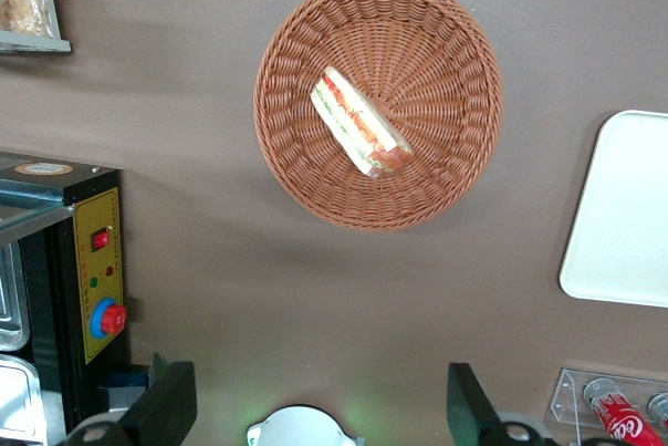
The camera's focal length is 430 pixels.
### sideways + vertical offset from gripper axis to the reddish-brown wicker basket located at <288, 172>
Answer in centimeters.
To center the reddish-brown wicker basket located at <288, 172> on the tool axis, the gripper moves 7.3 centimeters left and 6.3 centimeters up.

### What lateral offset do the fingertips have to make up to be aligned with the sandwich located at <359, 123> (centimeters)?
The horizontal offset in the image from the tool tip to the sandwich located at <359, 123> is 1.7 centimeters right.

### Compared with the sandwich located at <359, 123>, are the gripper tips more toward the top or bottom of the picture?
The gripper tips are nearer the bottom of the picture than the sandwich located at <359, 123>.

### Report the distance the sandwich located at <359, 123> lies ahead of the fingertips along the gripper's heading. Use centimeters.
The gripper's remaining advance to be level with the sandwich located at <359, 123> is 33.0 centimeters.

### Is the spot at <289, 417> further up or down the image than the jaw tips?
The spot at <289, 417> is further down in the image.

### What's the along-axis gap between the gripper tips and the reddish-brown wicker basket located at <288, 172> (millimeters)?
To be level with the reddish-brown wicker basket located at <288, 172>, the gripper must still advance 399 millimeters.

